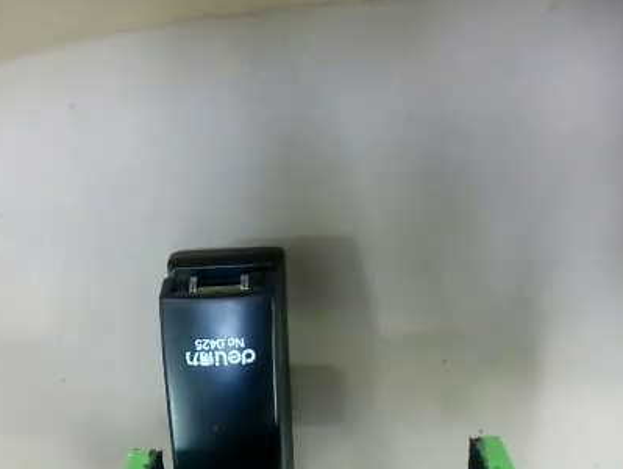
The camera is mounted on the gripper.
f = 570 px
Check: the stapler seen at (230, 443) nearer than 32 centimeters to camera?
Yes.

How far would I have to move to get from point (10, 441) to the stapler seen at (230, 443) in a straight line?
10.0 centimeters.

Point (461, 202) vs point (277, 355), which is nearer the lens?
Point (277, 355).

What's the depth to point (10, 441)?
17.0 centimeters.

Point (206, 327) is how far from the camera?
12.4 centimeters.

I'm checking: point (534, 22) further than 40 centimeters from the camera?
No.

